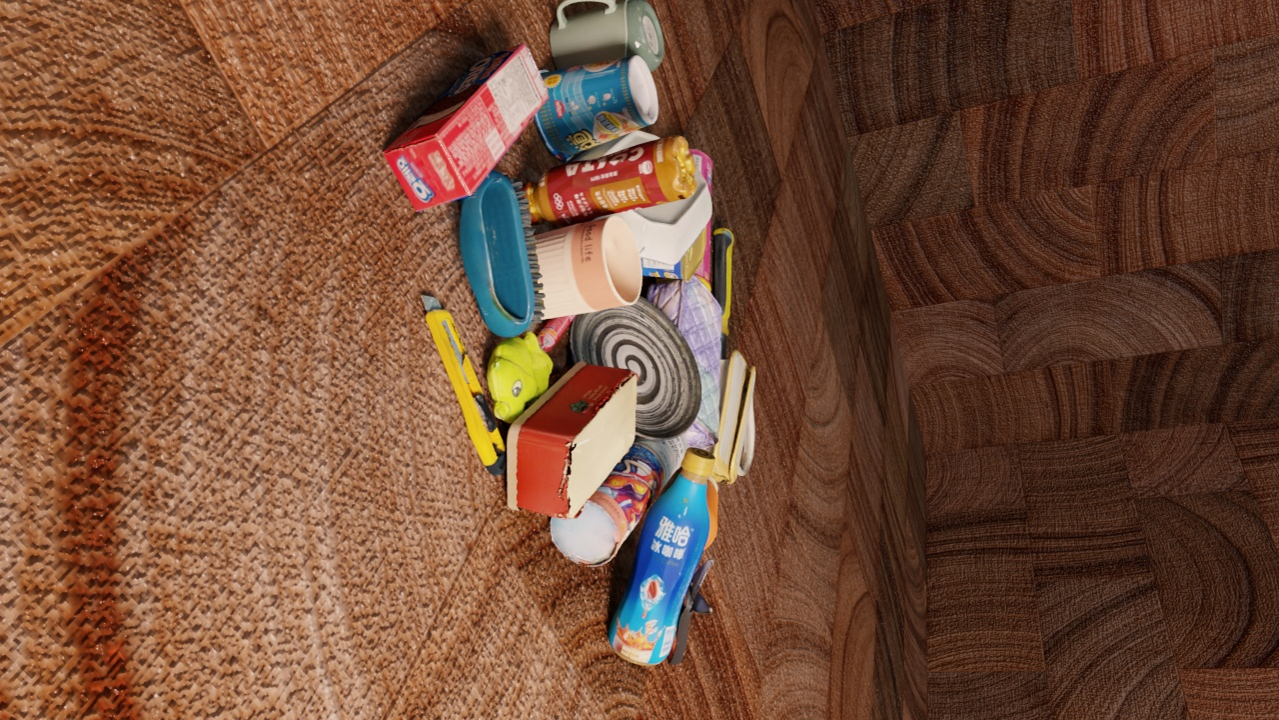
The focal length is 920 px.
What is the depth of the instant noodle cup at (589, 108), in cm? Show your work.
Edges: (534, 119), (658, 99)
Real size across the view ≈ 13.1 cm
Size in pixels = √((658 − 534)² + (119 − 99)²) = 126 px
Distance = focal length × real size ÷ size in pixels = 920 × 13.1 ÷ 126 = 95.7 cm
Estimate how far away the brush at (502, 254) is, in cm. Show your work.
Edges: (488, 175), (513, 337)
Real size across the view ≈ 13.9 cm
Size in pixels = √((513 − 488)² + (337 − 175)²) = 164 px
Distance = focal length × real size ÷ size in pixels = 920 × 13.9 ÷ 164 = 78.0 cm
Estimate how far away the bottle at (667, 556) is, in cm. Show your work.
Edges: (706, 452), (632, 663)
Real size across the view ≈ 21.8 cm
Size in pixels = √((706 − 632)² + (663 − 452)²) = 224 px
Distance = focal length × real size ÷ size in pixels = 920 × 21.8 ÷ 224 = 89.5 cm
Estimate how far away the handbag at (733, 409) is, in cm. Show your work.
Edges: (741, 354), (725, 482)
Real size across the view ≈ 17.5 cm
Size in pixels = √((741 − 725)² + (482 − 354)²) = 129 px
Distance = focal length × real size ÷ size in pixels = 920 × 17.5 ÷ 129 = 124.8 cm
